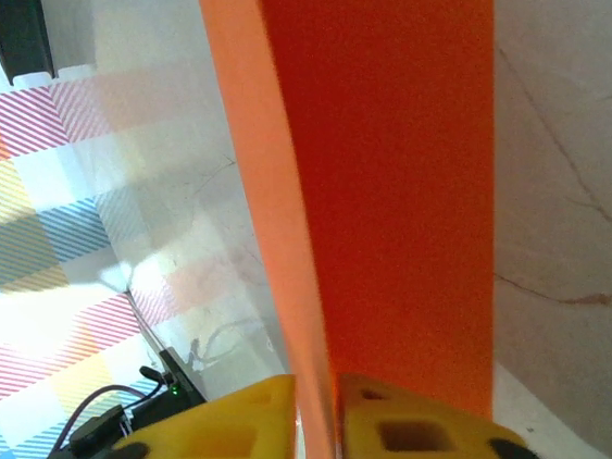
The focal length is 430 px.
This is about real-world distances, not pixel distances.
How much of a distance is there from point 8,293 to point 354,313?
0.730 meters

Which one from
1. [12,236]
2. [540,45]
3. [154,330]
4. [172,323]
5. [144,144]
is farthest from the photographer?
[12,236]

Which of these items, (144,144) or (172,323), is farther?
(172,323)

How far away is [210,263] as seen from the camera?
0.779 ft

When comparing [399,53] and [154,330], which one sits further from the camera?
[154,330]

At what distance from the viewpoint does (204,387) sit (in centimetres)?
41.5

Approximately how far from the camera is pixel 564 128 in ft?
0.202

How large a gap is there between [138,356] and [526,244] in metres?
0.817

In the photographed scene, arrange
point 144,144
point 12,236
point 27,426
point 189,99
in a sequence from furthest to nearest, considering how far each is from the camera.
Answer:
point 27,426 → point 12,236 → point 144,144 → point 189,99

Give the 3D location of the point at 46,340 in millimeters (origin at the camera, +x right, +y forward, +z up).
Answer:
(-420, 685, -180)

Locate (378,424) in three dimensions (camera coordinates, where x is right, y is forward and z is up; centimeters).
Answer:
(1.2, 6.9, -3.2)

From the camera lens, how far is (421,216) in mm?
77

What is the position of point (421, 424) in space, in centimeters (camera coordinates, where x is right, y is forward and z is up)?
(1.9, 7.0, -3.3)

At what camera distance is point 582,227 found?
0.064 m

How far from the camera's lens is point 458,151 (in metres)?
0.072

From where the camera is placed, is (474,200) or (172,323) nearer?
(474,200)

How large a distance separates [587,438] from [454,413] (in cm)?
2.9

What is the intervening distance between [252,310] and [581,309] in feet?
0.518

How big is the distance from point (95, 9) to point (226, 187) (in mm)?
152

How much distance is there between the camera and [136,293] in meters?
0.594

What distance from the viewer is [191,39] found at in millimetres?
152

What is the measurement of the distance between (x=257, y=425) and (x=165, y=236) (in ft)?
0.837

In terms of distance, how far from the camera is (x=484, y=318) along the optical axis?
8.5 centimetres
